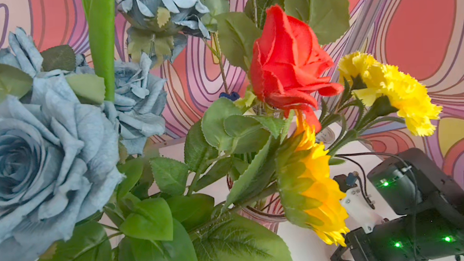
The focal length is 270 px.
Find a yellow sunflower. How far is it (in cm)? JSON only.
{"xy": [311, 194], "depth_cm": 17.2}
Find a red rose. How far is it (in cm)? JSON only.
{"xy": [290, 61], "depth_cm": 16.9}
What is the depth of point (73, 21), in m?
0.469
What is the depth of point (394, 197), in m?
0.349
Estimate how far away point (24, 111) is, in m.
0.144
